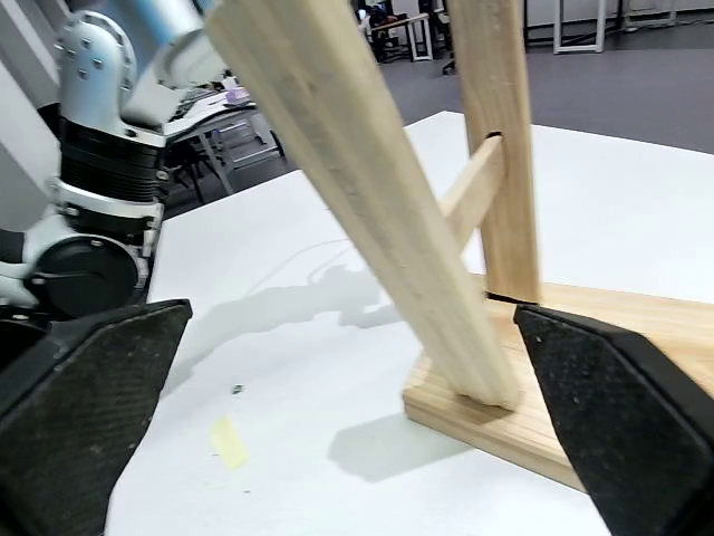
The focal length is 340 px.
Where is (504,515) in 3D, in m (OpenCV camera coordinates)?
(0.078, 0.119, 0.177)

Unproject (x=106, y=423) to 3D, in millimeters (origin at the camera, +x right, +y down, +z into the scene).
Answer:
(-47, 26, 64)

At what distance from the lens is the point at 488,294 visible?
281 millimetres

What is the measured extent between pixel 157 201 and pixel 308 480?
0.24 meters

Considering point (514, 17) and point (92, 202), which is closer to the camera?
point (514, 17)

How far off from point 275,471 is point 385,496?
7.9 cm

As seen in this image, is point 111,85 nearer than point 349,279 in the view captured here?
Yes

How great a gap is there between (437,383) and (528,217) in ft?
0.41

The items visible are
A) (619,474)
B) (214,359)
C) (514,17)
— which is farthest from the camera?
(214,359)

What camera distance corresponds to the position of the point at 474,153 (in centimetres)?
20.7

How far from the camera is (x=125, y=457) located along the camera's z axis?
6.9 centimetres

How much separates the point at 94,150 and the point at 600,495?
30.7cm

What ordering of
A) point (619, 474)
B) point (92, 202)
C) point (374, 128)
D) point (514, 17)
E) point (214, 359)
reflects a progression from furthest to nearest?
point (214, 359) → point (92, 202) → point (514, 17) → point (374, 128) → point (619, 474)

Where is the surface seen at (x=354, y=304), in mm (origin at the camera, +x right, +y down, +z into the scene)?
(-2, 17, 351)

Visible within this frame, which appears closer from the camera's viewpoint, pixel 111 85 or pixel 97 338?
pixel 97 338

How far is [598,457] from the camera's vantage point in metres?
0.07

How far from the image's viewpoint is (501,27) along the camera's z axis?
0.536 feet

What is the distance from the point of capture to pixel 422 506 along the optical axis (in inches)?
7.51

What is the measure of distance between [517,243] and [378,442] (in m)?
0.16

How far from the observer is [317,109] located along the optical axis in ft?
0.34

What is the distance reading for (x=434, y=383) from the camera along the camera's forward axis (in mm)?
231

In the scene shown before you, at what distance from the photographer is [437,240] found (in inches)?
5.12

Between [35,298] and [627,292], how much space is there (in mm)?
433
